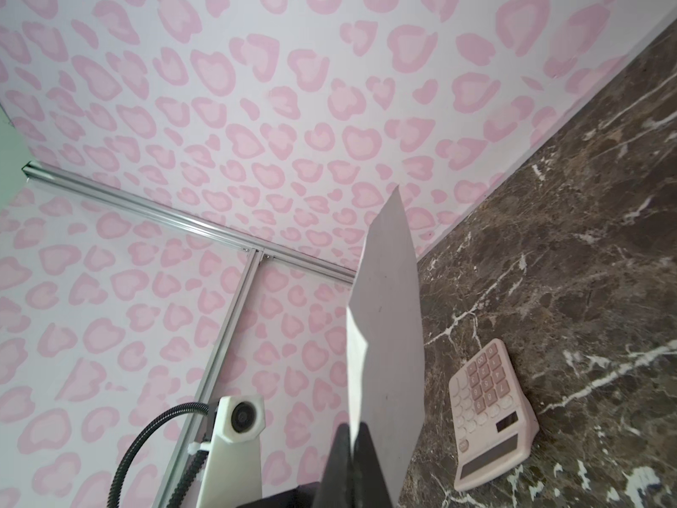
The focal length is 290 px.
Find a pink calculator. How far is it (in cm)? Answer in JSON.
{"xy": [492, 411], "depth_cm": 33.8}
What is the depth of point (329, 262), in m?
0.836
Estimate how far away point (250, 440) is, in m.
0.233
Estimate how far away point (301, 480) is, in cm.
61.1
